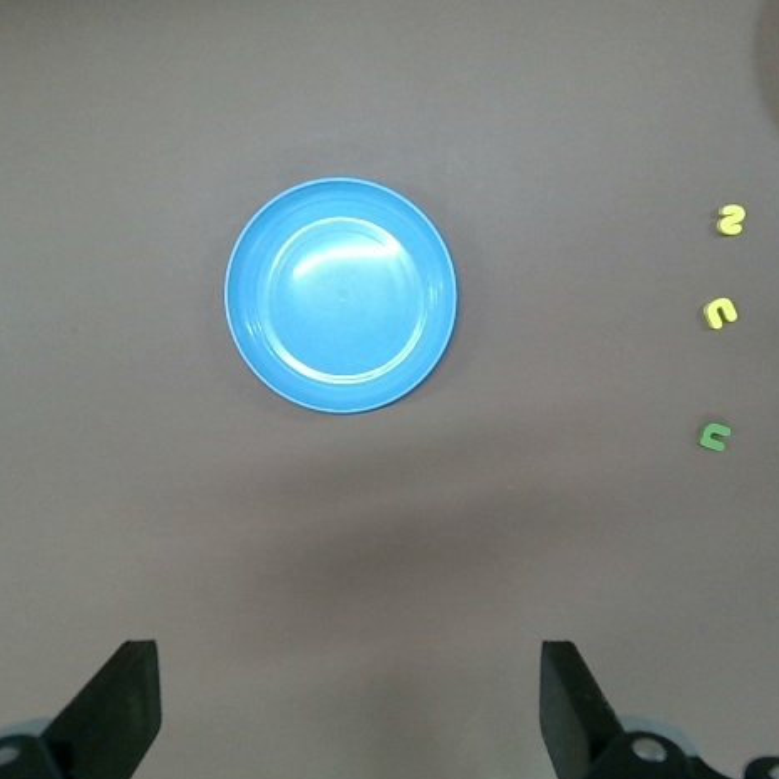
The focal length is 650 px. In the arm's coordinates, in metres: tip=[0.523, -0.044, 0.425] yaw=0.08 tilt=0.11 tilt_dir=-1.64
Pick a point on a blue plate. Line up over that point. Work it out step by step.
Blue plate: pixel (340, 294)
Going straight down, the gripper lands at: (387, 389)
Error right in the image ~ -0.038 m
Error up in the image ~ 0.083 m
Image right, in the arm's axes = (cos(yaw), sin(yaw)) = (cos(0.08), sin(0.08)) = (0.997, 0.080)
Image up, in the arm's axes = (-sin(yaw), cos(yaw)) = (-0.080, 0.997)
Move = error right * image right + error up * image up = -0.038 * (0.997, 0.080) + 0.083 * (-0.080, 0.997) = (-0.045, 0.080) m
Target = tip + move = (0.523, -0.044) + (-0.045, 0.080) = (0.478, 0.036) m
Distance to move = sqrt((-0.045)**2 + 0.080**2) = 0.092 m
Lined up to begin with (within 0.02 m)? 0.092 >= 0.02, so no
